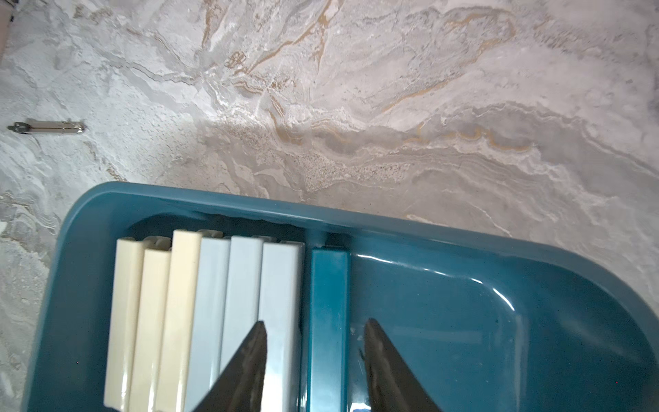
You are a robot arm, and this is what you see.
Q: lateral offset of the teal bar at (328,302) from the end effector's fingertips. [cm]
=> right by 0.7 cm
What distance along the pointing axis separates the jaws from the teal bar (cm)?
=> 4.8 cm
